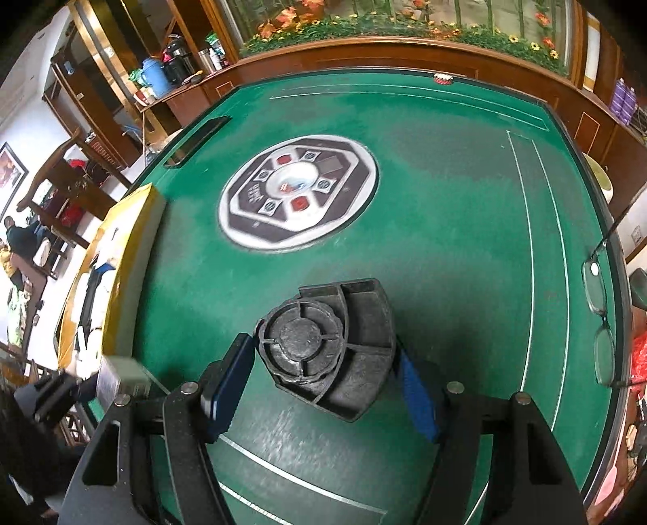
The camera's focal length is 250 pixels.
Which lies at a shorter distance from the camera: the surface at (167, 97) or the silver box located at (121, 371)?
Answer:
The silver box located at (121, 371)
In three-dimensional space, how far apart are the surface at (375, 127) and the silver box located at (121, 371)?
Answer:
38.5 centimetres
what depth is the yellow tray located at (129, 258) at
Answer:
23.0 centimetres
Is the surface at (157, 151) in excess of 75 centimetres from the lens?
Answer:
Yes
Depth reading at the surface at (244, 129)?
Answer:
37.8 centimetres
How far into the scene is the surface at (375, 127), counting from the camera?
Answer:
29.4 centimetres
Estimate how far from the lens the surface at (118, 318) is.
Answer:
19.6 centimetres
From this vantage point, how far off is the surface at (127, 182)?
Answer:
79.8 centimetres
